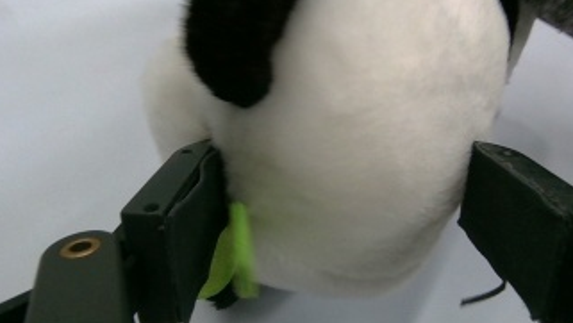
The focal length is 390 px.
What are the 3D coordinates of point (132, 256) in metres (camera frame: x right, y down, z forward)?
(-0.028, 0.017, 0.073)

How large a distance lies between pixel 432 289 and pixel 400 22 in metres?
0.138

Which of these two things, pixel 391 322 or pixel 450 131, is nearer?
pixel 450 131

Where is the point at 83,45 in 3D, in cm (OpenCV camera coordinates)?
(-12.1, -7.0, 23.6)

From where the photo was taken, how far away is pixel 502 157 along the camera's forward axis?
86mm

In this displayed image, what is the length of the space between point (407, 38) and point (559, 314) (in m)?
0.069

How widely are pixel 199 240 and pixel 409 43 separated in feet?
0.232

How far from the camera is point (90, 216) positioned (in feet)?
0.557

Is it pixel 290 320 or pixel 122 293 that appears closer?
pixel 122 293

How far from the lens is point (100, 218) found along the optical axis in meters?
0.170

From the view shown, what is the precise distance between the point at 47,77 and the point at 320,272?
0.605 ft

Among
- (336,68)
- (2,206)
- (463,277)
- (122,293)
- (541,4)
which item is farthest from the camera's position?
(463,277)

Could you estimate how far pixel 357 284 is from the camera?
0.405 ft

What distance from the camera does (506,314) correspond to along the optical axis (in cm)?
18.4

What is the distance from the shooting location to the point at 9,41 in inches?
8.79

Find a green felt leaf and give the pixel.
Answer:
[231, 254]

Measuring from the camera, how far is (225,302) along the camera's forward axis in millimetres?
156

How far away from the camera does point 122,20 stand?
25.9cm
